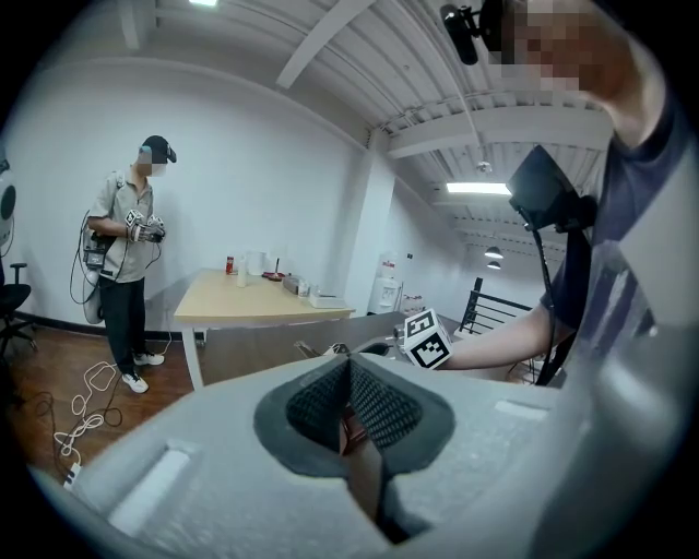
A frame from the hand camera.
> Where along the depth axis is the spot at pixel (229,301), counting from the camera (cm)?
That's 74.7 cm.
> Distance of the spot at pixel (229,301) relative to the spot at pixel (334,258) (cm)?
Approximately 148.7 cm.
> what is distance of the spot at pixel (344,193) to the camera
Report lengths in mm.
About 1980 mm.
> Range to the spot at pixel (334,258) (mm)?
I'd estimate 2123 mm.
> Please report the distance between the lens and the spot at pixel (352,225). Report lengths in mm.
Roughly 2032 mm.
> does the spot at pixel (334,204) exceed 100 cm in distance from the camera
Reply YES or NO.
YES
